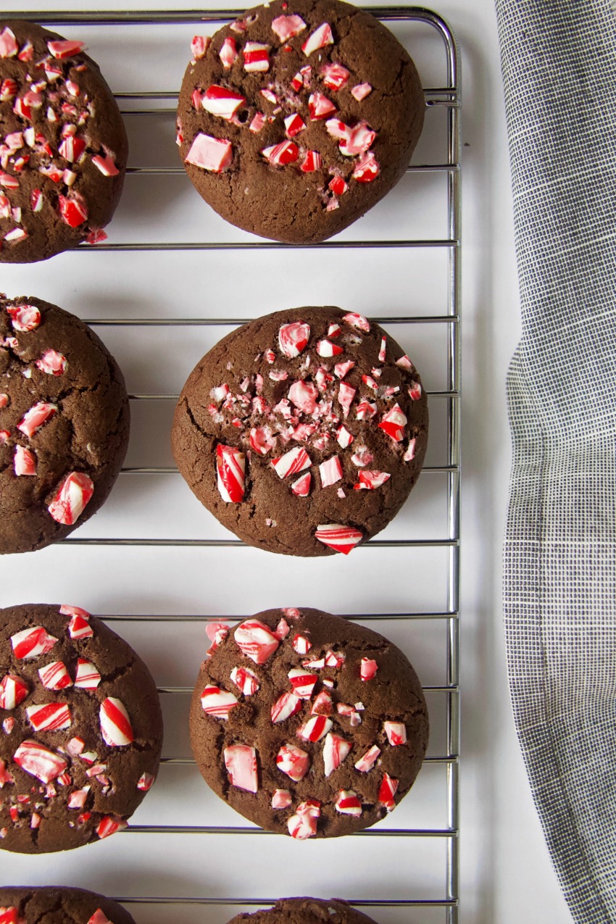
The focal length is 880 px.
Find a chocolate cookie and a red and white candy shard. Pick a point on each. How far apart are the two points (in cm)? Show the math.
Chocolate cookie: at (303, 430), depth: about 24.1 cm
Red and white candy shard: at (230, 473), depth: about 24.1 cm
Difference across the image: about 2.3 cm
Depth difference = 24.1 - 24.1 = 0.0 cm
Straight-line distance = sqrt(difference across the image^2 + depth difference^2) = sqrt(2.3^2 + 0.0^2) = 2.3 cm
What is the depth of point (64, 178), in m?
0.248
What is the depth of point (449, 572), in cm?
27.4
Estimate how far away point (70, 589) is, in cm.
27.6
